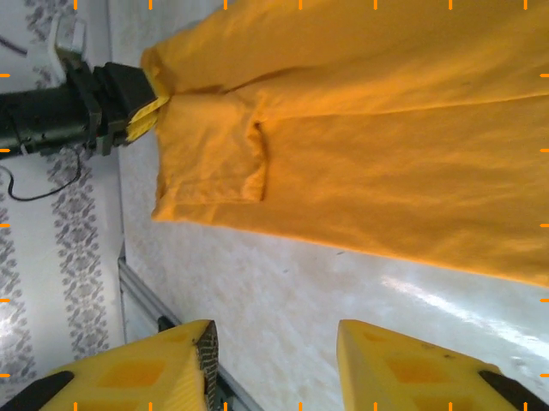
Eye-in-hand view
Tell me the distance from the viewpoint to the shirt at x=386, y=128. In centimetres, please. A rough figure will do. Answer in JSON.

{"answer_cm": 21}

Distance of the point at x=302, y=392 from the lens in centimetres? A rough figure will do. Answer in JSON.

{"answer_cm": 31}

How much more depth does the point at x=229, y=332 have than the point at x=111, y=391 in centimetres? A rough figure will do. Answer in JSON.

{"answer_cm": 34}

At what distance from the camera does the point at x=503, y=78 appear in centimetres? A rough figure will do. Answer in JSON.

{"answer_cm": 16}

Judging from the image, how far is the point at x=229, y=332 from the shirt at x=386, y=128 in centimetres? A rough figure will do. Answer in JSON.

{"answer_cm": 30}

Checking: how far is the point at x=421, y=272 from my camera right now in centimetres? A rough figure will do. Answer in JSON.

{"answer_cm": 21}

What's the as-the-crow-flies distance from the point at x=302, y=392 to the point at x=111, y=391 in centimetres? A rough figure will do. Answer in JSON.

{"answer_cm": 29}

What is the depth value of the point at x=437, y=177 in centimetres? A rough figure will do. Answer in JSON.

{"answer_cm": 19}

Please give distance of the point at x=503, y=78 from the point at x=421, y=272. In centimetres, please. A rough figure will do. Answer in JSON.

{"answer_cm": 11}

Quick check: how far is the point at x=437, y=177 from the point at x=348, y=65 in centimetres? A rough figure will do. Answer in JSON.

{"answer_cm": 9}

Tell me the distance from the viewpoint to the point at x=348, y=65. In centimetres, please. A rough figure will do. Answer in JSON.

{"answer_cm": 22}

